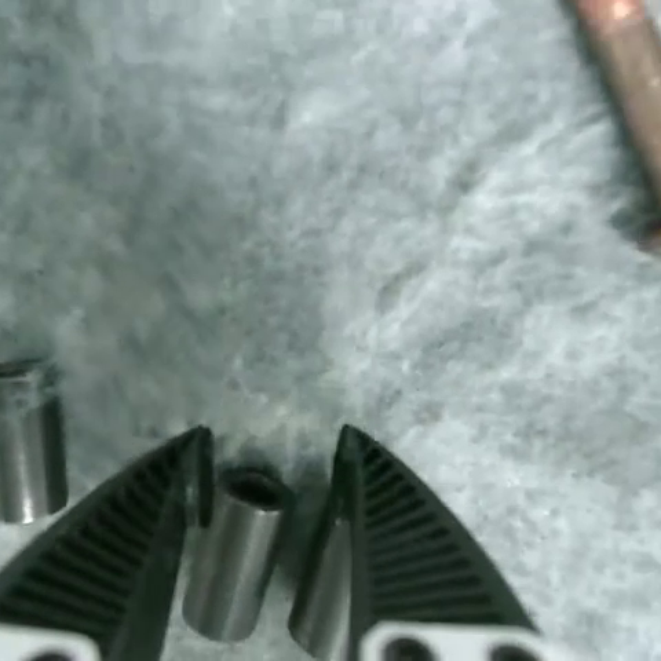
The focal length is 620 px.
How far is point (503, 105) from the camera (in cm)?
12.1
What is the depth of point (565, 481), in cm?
13.4
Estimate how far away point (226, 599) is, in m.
0.133
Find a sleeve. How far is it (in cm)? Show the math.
Location: (236, 557)
Edge pixels: (197, 539), (274, 567)
Span in the image = √((274 − 197)² + (567 − 539)²) = 82 px
Actual span ≈ 1.8 cm
Distance = focal length × actual span / span in the image = 620 × 1.8 / 82 = 13.6 cm
